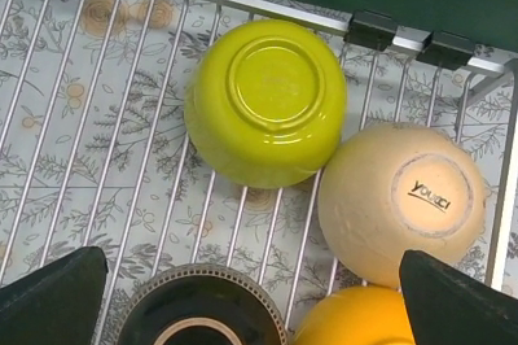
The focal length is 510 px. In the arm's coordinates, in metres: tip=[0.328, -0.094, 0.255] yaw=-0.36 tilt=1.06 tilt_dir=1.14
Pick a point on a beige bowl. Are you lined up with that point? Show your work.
Beige bowl: pixel (400, 190)
Where the gripper would land if it went straight down: (220, 277)
Offset right in the picture ≈ 0.099 m
Offset up in the picture ≈ 0.049 m
Picture right, in the arm's axes = (cos(yaw), sin(yaw)) = (cos(-0.36), sin(-0.36)) = (0.936, -0.352)
Picture up, in the arm's axes = (-sin(yaw), cos(yaw)) = (0.352, 0.936)
Move = offset right × picture right + offset up × picture up = 0.099 × (0.936, -0.352) + 0.049 × (0.352, 0.936) = (0.110, 0.011) m
Goal = tip + move = (0.328, -0.094) + (0.110, 0.011) = (0.438, -0.083) m
Distance to move = √(0.110² + 0.011²) = 0.111 m
Lined up (within 0.02 m)? 0.111 ≥ 0.02, so no
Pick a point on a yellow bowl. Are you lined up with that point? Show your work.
Yellow bowl: pixel (264, 104)
Where the gripper would land if it went straight down: (220, 277)
Offset right in the picture ≈ 0.023 m
Offset up in the picture ≈ 0.102 m
Picture right, in the arm's axes = (cos(yaw), sin(yaw)) = (cos(-0.36), sin(-0.36)) = (0.936, -0.352)
Picture up, in the arm's axes = (-sin(yaw), cos(yaw)) = (0.352, 0.936)
Move = offset right × picture right + offset up × picture up = 0.023 × (0.936, -0.352) + 0.102 × (0.352, 0.936) = (0.057, 0.087) m
Goal = tip + move = (0.328, -0.094) + (0.057, 0.087) = (0.385, -0.007) m
Distance to move = √(0.057² + 0.087²) = 0.104 m
Lined up (within 0.02 m)? 0.104 ≥ 0.02, so no
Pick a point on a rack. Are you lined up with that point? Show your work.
Rack: pixel (23, 99)
Where the gripper would land if it went straight down: (220, 277)
Offset right in the picture ≈ -0.148 m
Offset up in the picture ≈ 0.135 m
Picture right, in the arm's axes = (cos(yaw), sin(yaw)) = (cos(-0.36), sin(-0.36)) = (0.936, -0.352)
Picture up, in the arm's axes = (-sin(yaw), cos(yaw)) = (0.352, 0.936)
Move = offset right × picture right + offset up × picture up = -0.148 × (0.936, -0.352) + 0.135 × (0.352, 0.936) = (-0.091, 0.178) m
Goal = tip + move = (0.328, -0.094) + (-0.091, 0.178) = (0.237, 0.084) m
Distance to move = √((-0.091)² + 0.178²) = 0.200 m
Lined up (within 0.02 m)? 0.200 ≥ 0.02, so no
